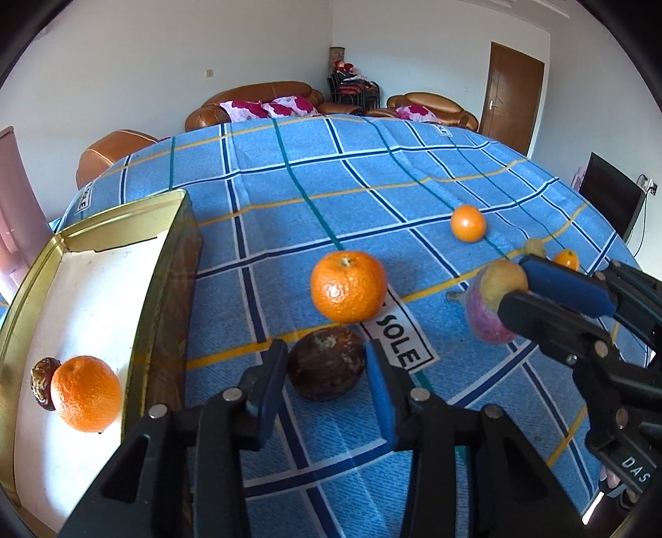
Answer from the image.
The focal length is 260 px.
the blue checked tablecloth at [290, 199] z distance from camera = 262mm
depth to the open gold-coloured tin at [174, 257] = 141mm
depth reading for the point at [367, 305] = 138mm
